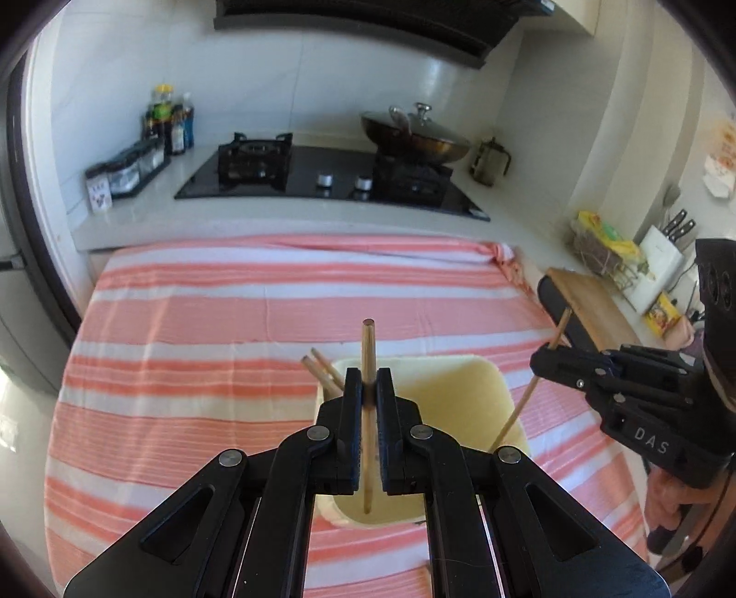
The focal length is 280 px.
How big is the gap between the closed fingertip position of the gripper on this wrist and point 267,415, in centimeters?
20.6

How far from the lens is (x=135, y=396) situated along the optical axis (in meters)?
0.247

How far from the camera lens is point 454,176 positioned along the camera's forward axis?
0.915m

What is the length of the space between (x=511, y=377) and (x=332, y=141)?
2.995ft

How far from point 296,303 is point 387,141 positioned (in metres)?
0.478

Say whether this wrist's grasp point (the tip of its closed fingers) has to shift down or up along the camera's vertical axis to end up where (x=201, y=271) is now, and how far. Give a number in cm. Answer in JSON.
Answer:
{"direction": "up", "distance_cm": 8.9}

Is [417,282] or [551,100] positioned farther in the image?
[551,100]

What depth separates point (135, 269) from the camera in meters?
0.378

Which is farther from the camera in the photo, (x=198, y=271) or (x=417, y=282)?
(x=417, y=282)

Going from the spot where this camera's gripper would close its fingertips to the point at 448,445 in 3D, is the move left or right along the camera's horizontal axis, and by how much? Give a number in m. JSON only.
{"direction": "right", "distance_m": 0.023}

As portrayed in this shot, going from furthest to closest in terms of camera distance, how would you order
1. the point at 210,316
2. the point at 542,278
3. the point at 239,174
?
1. the point at 239,174
2. the point at 542,278
3. the point at 210,316

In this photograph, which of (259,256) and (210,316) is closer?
(210,316)

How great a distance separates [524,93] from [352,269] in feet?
3.208

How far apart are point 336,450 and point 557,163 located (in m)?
0.974

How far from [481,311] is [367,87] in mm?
834

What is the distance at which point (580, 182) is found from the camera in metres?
0.600

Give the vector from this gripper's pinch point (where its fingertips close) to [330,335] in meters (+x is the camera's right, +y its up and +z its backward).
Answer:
(-0.048, -0.007, -0.251)

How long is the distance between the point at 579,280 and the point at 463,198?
394 millimetres

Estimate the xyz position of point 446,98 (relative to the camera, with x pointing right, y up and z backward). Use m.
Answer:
(0.302, 0.766, -0.823)

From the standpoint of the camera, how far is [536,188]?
0.766 meters

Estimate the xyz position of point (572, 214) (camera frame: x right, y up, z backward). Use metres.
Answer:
(0.645, 0.281, -0.679)

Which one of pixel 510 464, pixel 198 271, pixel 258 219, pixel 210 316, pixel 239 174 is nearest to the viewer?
pixel 510 464

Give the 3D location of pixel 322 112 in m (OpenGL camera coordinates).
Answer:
(-0.150, 0.663, -0.811)

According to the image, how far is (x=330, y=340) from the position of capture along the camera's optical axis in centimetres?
37.6

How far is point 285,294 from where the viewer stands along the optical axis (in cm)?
41.5

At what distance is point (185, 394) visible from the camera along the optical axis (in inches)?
10.68

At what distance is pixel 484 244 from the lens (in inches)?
22.76
